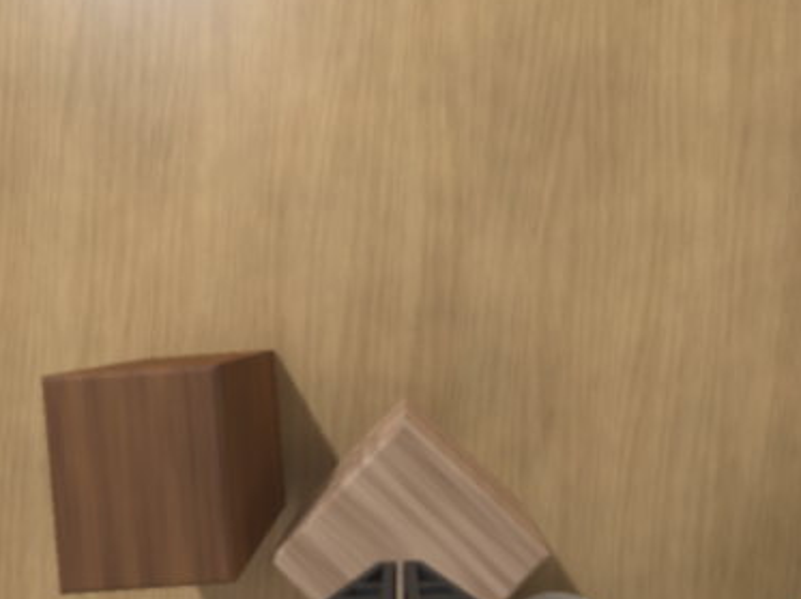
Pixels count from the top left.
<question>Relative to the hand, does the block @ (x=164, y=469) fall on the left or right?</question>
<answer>left</answer>
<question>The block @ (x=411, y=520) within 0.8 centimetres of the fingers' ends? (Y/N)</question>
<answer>N</answer>
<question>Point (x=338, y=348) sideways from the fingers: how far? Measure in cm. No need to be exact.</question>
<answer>left 2 centimetres</answer>
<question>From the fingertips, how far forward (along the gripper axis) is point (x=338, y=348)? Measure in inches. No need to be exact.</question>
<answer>3 inches</answer>
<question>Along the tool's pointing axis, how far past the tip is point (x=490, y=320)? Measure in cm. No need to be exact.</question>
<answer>7 centimetres</answer>
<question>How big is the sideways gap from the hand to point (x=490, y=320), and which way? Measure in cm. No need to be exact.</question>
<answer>right 3 centimetres</answer>
